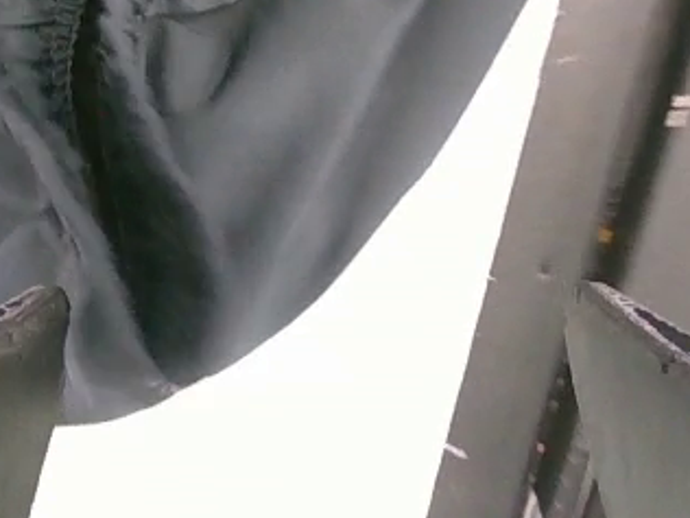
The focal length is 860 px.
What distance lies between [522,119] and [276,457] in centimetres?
13.8

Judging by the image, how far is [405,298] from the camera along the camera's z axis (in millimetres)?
266

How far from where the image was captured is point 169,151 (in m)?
0.207

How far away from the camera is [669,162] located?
0.251 m

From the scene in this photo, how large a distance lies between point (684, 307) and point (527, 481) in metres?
0.085

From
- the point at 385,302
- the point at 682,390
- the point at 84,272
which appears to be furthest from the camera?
the point at 385,302

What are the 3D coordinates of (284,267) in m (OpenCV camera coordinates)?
(-0.016, 0.002, 0.233)

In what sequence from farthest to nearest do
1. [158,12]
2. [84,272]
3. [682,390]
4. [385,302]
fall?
[385,302] > [84,272] > [158,12] > [682,390]

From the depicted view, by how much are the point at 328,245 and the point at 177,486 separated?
0.370 feet

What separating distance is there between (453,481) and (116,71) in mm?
183

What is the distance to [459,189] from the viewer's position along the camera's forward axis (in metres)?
0.253

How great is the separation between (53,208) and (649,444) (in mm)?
154

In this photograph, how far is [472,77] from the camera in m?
0.225

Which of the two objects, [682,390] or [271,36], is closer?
[682,390]

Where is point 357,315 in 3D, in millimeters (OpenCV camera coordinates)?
(4, 17, 269)

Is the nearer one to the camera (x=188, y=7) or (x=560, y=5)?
(x=188, y=7)

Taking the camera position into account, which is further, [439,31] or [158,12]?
[439,31]

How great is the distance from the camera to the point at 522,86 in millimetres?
243

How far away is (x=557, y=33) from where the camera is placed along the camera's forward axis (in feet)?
0.806

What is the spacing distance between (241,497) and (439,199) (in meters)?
0.125

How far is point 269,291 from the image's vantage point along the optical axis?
23.3 centimetres

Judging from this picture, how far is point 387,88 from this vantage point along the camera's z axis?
222 millimetres

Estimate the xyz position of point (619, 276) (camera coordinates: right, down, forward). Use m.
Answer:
(0.085, 0.005, 0.268)
